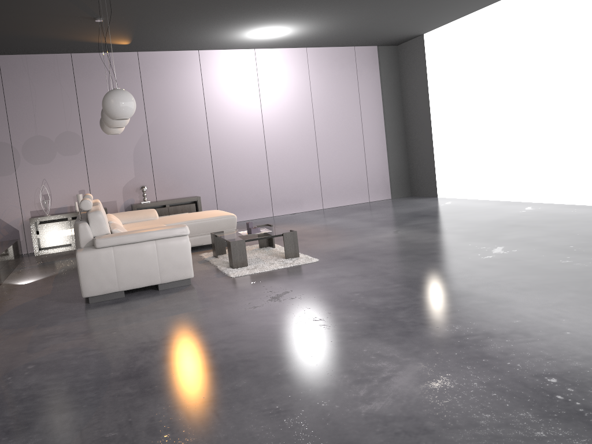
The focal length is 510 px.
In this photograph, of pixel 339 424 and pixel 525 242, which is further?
pixel 525 242

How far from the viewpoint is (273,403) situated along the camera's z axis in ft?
7.16

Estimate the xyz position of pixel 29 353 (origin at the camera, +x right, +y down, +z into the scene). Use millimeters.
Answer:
(-1651, 971, 3169)

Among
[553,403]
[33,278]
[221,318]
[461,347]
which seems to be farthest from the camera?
[33,278]

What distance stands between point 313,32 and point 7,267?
5568 millimetres

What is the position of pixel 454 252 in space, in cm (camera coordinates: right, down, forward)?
(146, 51, 473)

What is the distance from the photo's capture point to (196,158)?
8734 millimetres

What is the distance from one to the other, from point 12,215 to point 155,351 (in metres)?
5.94

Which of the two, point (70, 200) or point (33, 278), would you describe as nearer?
point (33, 278)

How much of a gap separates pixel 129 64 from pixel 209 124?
1.59 metres

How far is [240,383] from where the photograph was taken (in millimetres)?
2418

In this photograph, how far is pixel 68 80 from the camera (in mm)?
7968

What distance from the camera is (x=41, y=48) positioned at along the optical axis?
7475mm

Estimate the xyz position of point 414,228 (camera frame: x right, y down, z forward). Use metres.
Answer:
(1.47, 0.39, 6.35)

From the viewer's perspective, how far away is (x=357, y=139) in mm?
9860

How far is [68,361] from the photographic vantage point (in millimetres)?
2963

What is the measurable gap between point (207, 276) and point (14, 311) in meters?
1.64

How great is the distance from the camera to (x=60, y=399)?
2452 millimetres

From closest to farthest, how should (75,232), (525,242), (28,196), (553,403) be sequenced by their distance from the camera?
(553,403) → (75,232) → (525,242) → (28,196)

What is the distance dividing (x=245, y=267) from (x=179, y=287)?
72 cm

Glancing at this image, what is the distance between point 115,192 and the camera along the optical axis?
8.27m

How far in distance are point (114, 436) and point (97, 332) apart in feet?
5.05

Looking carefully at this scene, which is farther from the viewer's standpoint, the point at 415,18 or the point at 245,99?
the point at 245,99
